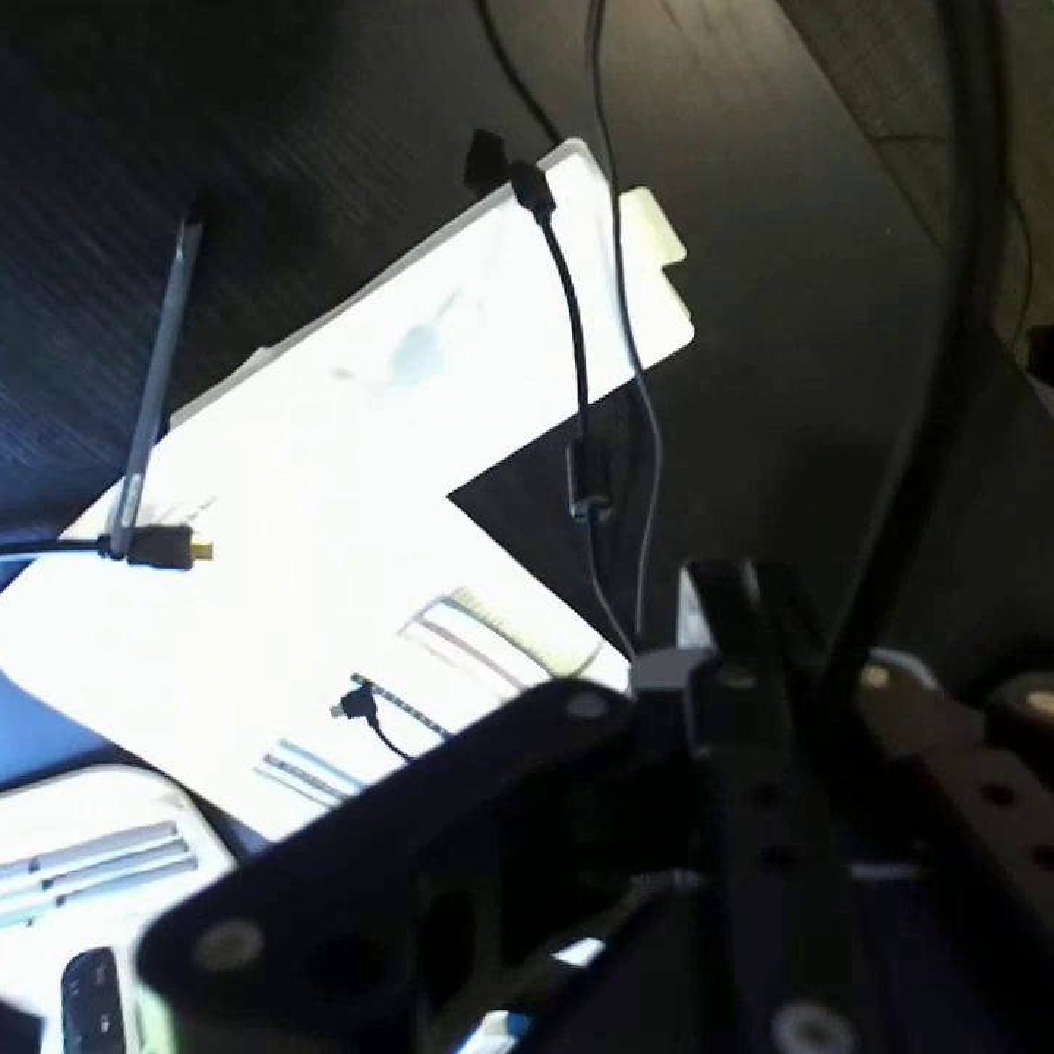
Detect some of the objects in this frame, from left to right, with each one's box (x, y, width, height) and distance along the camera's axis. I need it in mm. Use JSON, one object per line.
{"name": "grey stylus pen", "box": [108, 203, 95, 356], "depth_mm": 416}
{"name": "black USB cable", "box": [508, 161, 127, 496], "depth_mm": 499}

